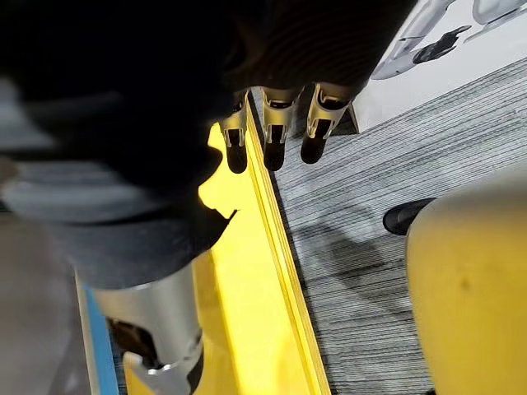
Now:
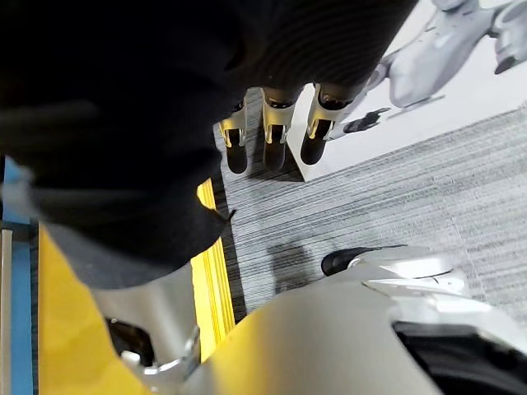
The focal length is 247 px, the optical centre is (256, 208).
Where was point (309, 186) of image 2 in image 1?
[364, 137]
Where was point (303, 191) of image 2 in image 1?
[357, 144]
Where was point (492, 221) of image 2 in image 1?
out of view
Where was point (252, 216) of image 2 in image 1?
[301, 177]
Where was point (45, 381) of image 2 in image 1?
hidden
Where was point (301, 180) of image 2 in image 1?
[354, 132]
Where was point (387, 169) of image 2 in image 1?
[458, 107]
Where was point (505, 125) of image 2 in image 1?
out of view
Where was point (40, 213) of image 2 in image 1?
on the gripper
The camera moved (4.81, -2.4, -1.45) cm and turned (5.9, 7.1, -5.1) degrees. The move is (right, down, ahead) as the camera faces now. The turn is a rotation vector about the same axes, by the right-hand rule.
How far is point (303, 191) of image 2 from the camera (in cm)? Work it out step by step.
In image 1: (357, 144)
Lens distortion: small
Corrected for the turn = (357, 144) rotated by (-5.9, -7.1, 5.1) degrees = (325, 180)
Parallax in x = 325 − 303 = 22 px
Pixels from centre = 325 − 256 = 69 px
Depth = (focal length × move right − pixels from centre × move ahead) ÷ parallax = (247 × 4.81 − 69 × (-1.45)) ÷ 22 = (1188.07 − (-100.05)) ÷ 22 = 1288.12 ÷ 22 = 58.6 cm
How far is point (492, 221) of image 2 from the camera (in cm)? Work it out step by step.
In image 1: out of view, so can't triangulate
Depth ≈ 46.1 cm
